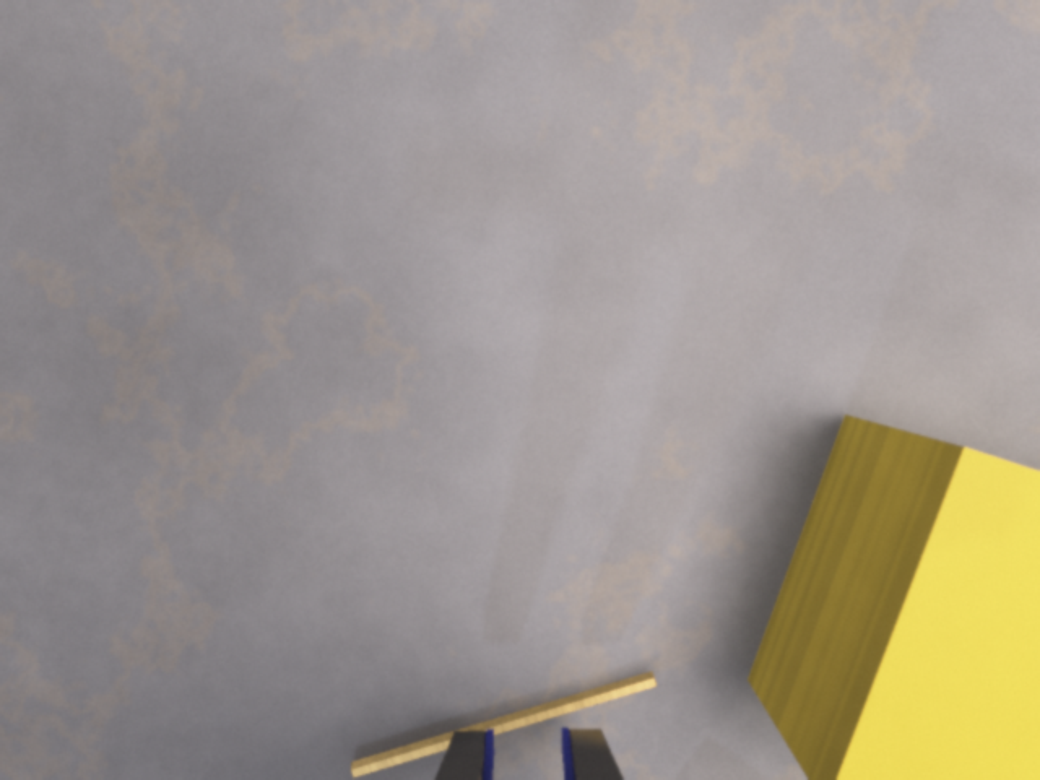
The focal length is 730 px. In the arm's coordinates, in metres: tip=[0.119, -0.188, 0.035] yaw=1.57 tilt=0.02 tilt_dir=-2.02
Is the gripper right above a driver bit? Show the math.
Driver bit: pixel (507, 722)
Spot straight below the gripper: (528, 709)
Error right in the picture ≈ -0.004 m
Error up in the picture ≈ -0.002 m
Picture right, in the arm's axes = (cos(yaw), sin(yaw)) = (cos(1.57), sin(1.57)) = (0.001, 1.000)
Picture up, in the arm's axes = (-sin(yaw), cos(yaw)) = (-1.000, 0.001)
Move = error right × picture right + error up × picture up = -0.004 × (0.001, 1.000) + (-0.002) × (-1.000, 0.001) = (0.002, -0.004) m
Target = tip + move = (0.119, -0.188) + (0.002, -0.004) = (0.121, -0.192) m
Length of the move = √(0.002² + (-0.004)²) = 0.004 m
Lined up (within 0.02 m)? 0.004 < 0.02, so yes
